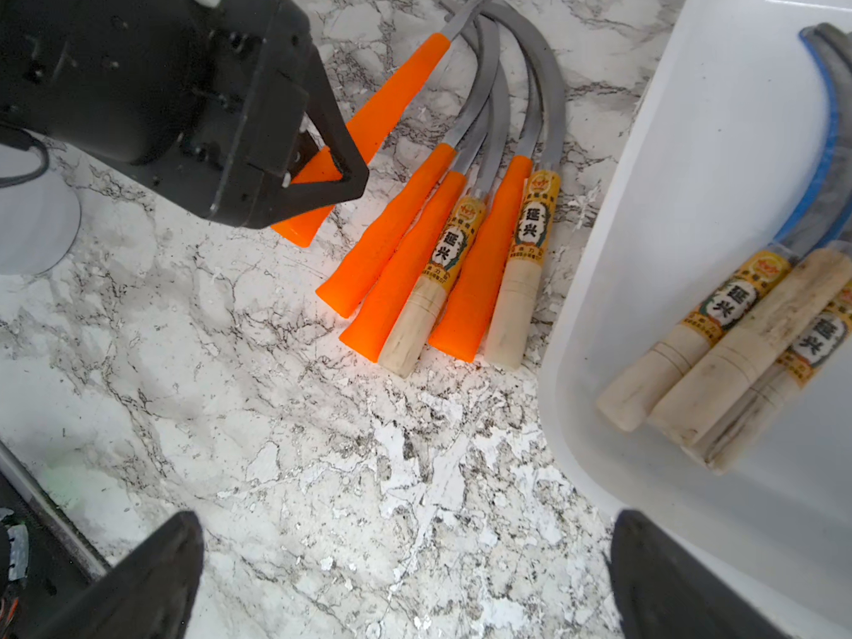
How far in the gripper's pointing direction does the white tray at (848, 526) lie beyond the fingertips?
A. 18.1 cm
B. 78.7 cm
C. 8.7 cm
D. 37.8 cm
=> C.
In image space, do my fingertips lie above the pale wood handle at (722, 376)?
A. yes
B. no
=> B.
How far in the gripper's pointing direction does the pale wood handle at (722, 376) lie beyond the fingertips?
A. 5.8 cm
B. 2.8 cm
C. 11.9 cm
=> C.
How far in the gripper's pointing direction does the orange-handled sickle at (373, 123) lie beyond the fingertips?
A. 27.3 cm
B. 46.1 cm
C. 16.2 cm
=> C.
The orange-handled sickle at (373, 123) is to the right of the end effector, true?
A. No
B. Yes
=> A.
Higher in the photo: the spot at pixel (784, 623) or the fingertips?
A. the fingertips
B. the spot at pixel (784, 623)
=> A.
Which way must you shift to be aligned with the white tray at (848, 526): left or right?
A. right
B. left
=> A.
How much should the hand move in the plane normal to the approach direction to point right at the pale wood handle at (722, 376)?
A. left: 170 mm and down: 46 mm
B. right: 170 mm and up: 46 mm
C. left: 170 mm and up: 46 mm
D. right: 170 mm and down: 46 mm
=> D.
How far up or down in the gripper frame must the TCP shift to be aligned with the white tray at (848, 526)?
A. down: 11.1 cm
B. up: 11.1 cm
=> A.
